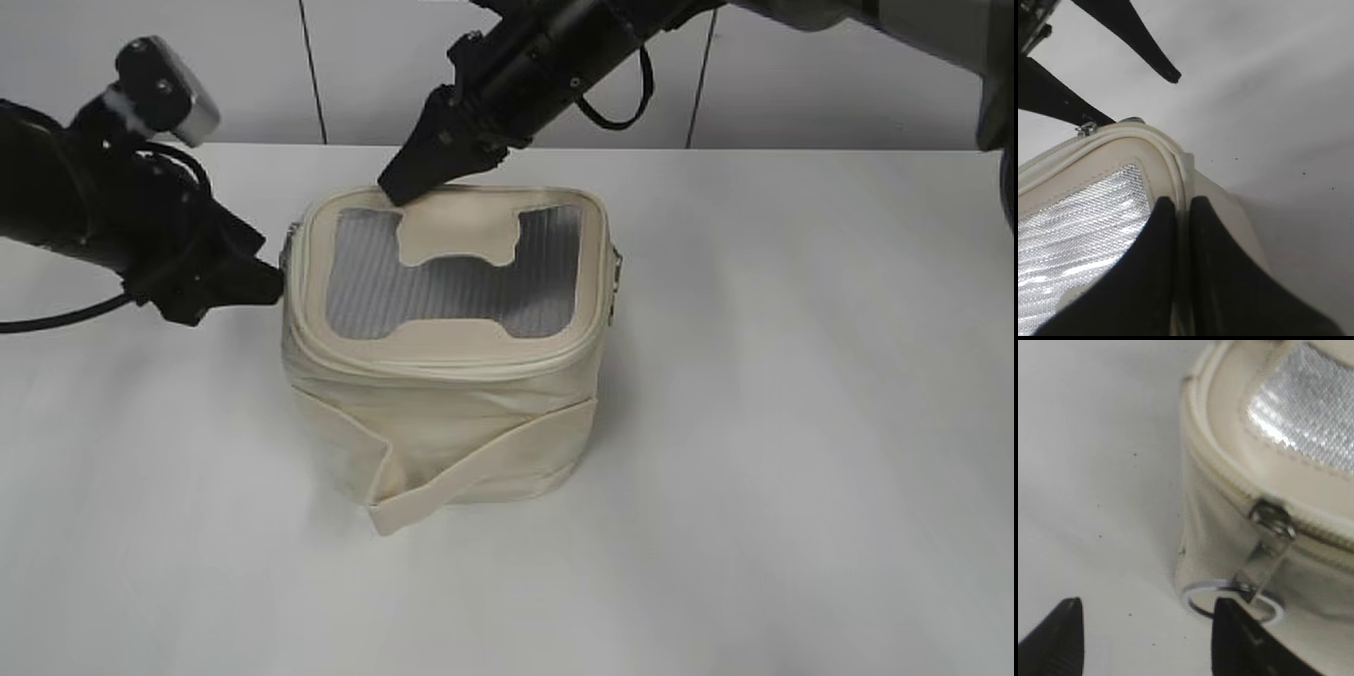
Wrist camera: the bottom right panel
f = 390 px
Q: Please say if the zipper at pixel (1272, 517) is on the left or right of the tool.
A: right
